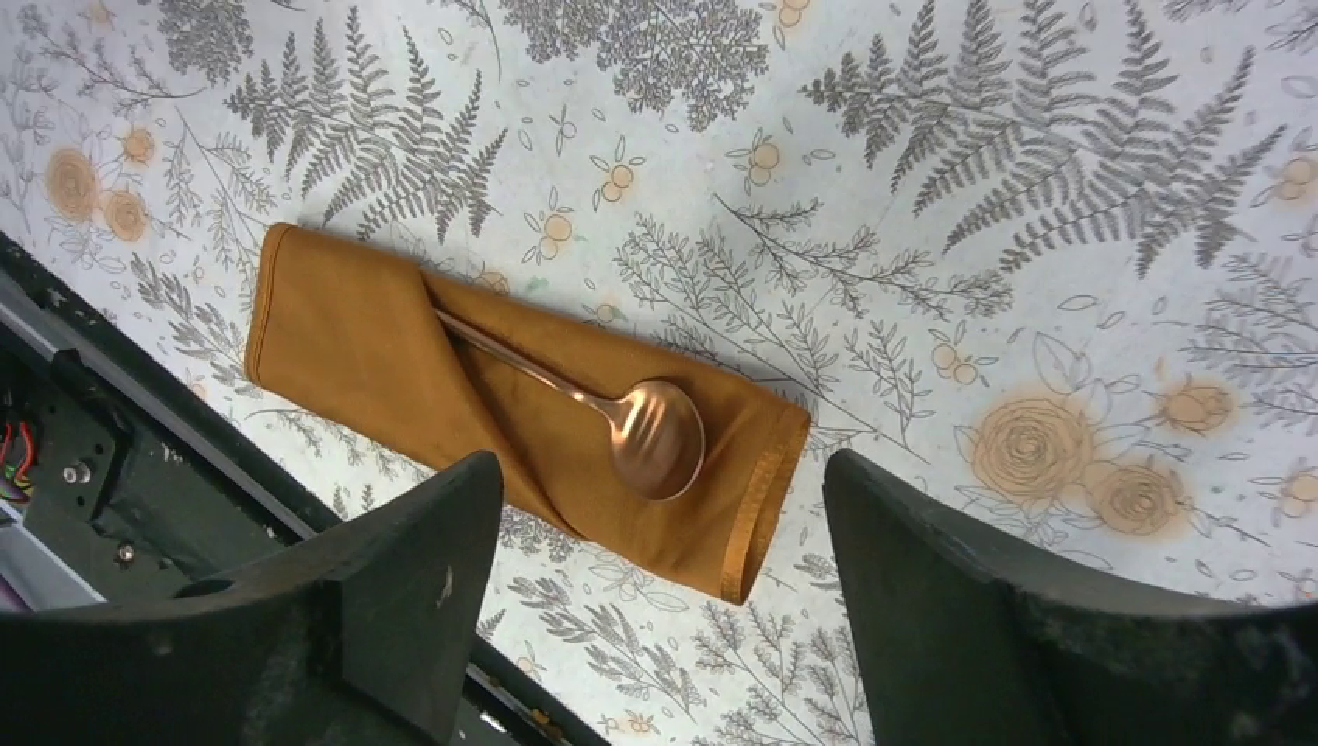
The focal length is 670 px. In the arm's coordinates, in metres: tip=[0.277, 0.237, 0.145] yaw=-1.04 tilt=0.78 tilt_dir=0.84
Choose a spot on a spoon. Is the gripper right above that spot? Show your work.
Spoon: pixel (656, 431)
Spot straight below the gripper: (755, 384)
Gap right in the picture ≈ -0.039 m
Gap up in the picture ≈ -0.020 m
Picture right, in the arm's axes = (cos(yaw), sin(yaw)) = (cos(-1.04), sin(-1.04)) = (0.506, -0.862)
Picture up, in the arm's axes = (-sin(yaw), cos(yaw)) = (0.862, 0.506)
Move = gap right * picture right + gap up * picture up = -0.039 * (0.506, -0.862) + (-0.020) * (0.862, 0.506) = (-0.037, 0.023) m
Goal = tip + move = (0.277, 0.237) + (-0.037, 0.023) = (0.240, 0.260) m
Length of the move = sqrt((-0.037)^2 + 0.023^2) = 0.044 m
Lined up (within 0.02 m)? 0.044 >= 0.02, so no
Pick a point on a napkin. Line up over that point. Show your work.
Napkin: pixel (355, 353)
Spot straight below the gripper: (755, 384)
Gap right in the picture ≈ -0.185 m
Gap up in the picture ≈ 0.008 m
Picture right, in the arm's axes = (cos(yaw), sin(yaw)) = (cos(-1.04), sin(-1.04)) = (0.506, -0.862)
Picture up, in the arm's axes = (-sin(yaw), cos(yaw)) = (0.862, 0.506)
Move = gap right * picture right + gap up * picture up = -0.185 * (0.506, -0.862) + 0.008 * (0.862, 0.506) = (-0.087, 0.164) m
Goal = tip + move = (0.277, 0.237) + (-0.087, 0.164) = (0.190, 0.401) m
Length of the move = sqrt((-0.087)^2 + 0.164^2) = 0.186 m
Lined up already (within 0.02 m)? 0.186 >= 0.02, so no
